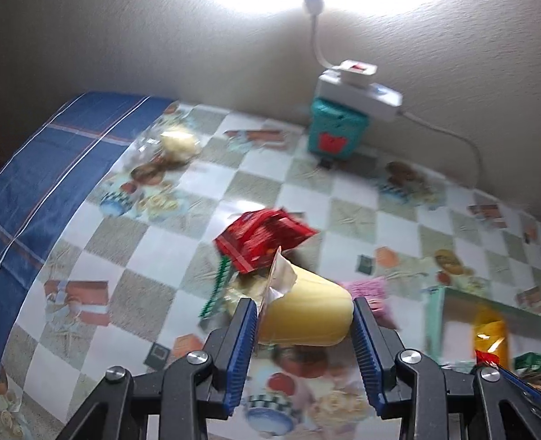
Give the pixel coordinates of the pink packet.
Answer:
[369,290]

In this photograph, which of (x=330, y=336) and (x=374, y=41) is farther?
(x=374, y=41)

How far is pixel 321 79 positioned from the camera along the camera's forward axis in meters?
0.34

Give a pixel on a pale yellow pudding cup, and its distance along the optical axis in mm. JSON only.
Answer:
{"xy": [308, 313], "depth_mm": 94}

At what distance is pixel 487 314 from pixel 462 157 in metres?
0.29

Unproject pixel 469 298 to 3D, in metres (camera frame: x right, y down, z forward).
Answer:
(0.232, 0.091, 0.255)

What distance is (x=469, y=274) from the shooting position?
0.31 m

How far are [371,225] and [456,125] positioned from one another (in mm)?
245

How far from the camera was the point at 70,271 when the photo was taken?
250mm

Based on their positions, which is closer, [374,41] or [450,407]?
[450,407]

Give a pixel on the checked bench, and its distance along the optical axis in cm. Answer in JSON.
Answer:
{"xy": [76, 250], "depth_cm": 26.6}

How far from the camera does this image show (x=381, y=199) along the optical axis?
372 mm

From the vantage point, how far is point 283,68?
391 millimetres

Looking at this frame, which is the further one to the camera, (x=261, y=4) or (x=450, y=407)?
(x=261, y=4)

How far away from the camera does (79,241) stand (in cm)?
27.4

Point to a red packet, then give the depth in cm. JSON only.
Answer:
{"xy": [263, 236], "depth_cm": 26.7}

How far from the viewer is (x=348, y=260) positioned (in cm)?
30.3

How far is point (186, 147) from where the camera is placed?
353 mm

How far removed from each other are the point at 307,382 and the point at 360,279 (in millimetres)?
128

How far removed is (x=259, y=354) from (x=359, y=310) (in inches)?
6.40

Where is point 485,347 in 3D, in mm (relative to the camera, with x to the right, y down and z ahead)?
(236, 141, 214)
